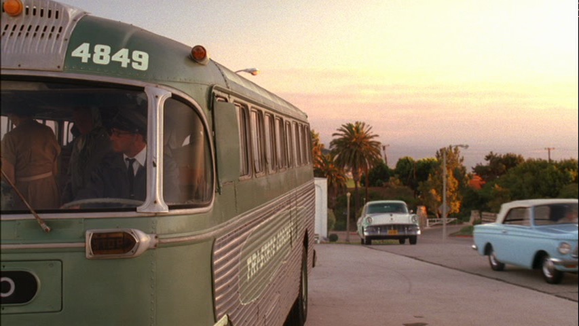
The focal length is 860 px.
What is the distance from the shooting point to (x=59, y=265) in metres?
4.40

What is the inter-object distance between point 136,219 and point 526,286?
12.4 metres

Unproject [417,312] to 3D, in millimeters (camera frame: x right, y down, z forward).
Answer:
(1857, 2168, 12516)

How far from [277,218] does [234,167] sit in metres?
3.18

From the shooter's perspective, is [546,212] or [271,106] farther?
[546,212]

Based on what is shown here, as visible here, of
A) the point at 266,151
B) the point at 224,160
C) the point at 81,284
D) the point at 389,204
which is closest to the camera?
the point at 81,284

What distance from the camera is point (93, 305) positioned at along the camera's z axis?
4.43 m

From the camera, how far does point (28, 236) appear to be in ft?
14.5

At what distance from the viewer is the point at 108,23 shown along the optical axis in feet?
16.8

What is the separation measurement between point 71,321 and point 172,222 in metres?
0.75

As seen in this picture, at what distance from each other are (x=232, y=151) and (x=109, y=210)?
46.4 inches

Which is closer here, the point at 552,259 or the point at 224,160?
the point at 224,160

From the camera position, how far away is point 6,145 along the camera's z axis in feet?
15.2

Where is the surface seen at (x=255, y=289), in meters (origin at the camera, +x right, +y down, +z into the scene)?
(-0.27, 1.02, 6.90)

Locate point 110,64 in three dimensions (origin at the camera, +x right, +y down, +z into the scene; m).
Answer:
(-1.00, -0.55, 4.81)

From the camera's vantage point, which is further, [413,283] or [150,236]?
[413,283]

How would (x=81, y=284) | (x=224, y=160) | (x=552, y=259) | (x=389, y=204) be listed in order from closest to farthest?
(x=81, y=284), (x=224, y=160), (x=552, y=259), (x=389, y=204)

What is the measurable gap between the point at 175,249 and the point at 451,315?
830cm

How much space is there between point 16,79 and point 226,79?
5.92 feet

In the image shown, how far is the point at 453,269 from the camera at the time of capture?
1969 cm

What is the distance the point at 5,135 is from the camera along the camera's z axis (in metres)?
4.66

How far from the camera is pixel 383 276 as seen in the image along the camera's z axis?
17953mm

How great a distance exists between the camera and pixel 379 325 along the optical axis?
1129cm
